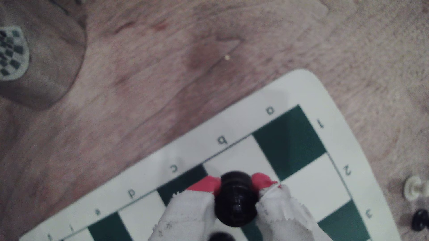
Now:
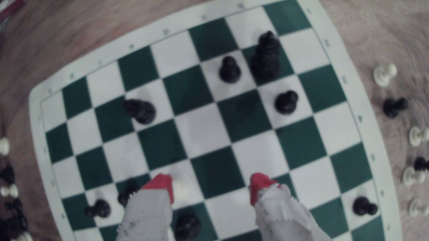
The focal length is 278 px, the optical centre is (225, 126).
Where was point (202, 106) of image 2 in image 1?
out of view
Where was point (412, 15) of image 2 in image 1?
out of view
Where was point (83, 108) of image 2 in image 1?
out of view
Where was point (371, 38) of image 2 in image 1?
[402, 135]
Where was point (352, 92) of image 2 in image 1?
[378, 224]
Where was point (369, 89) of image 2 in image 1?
[397, 208]
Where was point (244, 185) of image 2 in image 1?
out of view
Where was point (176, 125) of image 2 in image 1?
out of view
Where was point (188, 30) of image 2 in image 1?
[158, 190]
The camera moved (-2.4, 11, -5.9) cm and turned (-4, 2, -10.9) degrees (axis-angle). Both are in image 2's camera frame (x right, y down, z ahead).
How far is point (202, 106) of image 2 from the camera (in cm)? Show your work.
In image 1: out of view, so can't triangulate
Depth ≈ 23.0 cm
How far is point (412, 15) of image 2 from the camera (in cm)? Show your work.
In image 1: out of view, so can't triangulate
Depth ≈ 23.2 cm
